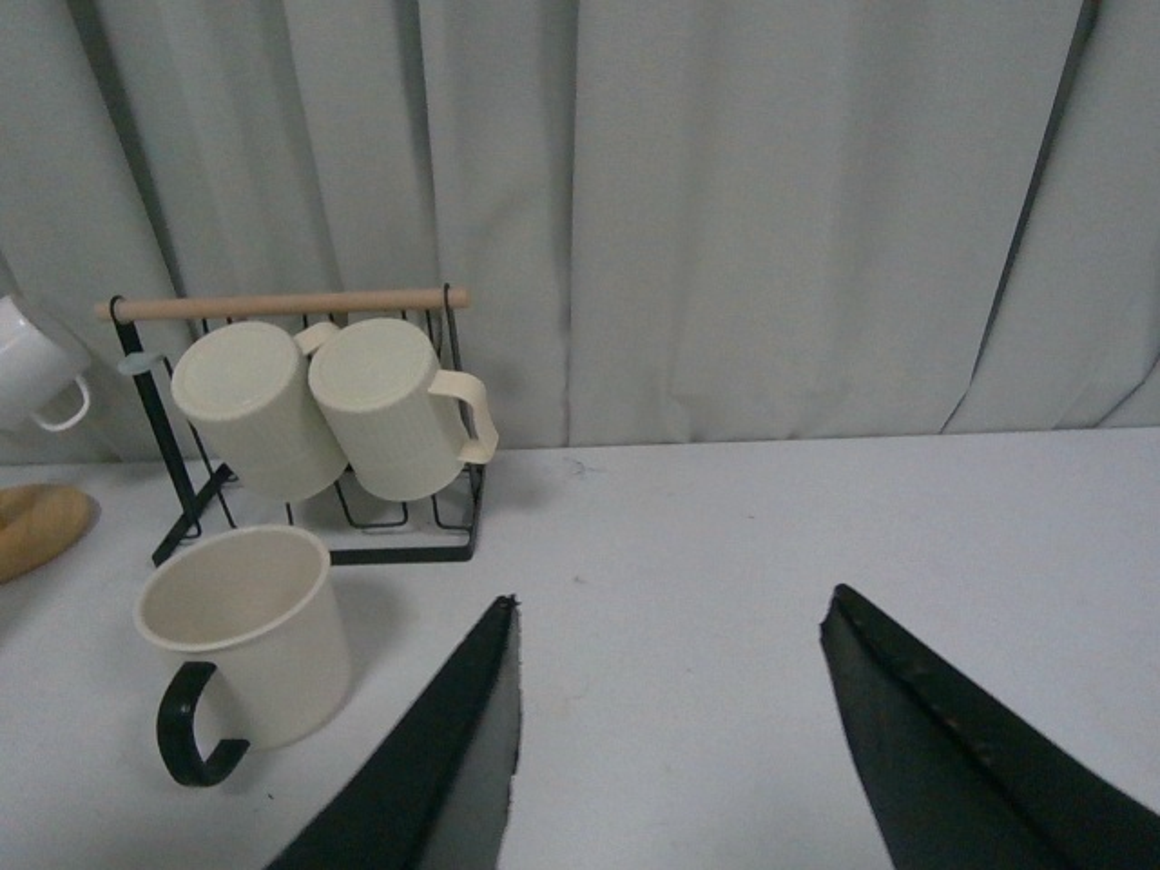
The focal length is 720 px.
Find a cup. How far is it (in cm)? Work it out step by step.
Location: (240, 611)
Edge pixels: (221, 535), (263, 746)
Span in pixels = √((263 - 221)² + (746 - 535)²) = 215 px
Real span ≈ 11.5 cm
Depth = focal length · real span / span in pixels = 720 · 11.5 / 215 = 38.5 cm
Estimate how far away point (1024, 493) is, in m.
0.572
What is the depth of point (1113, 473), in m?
0.594
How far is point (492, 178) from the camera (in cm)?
48.1
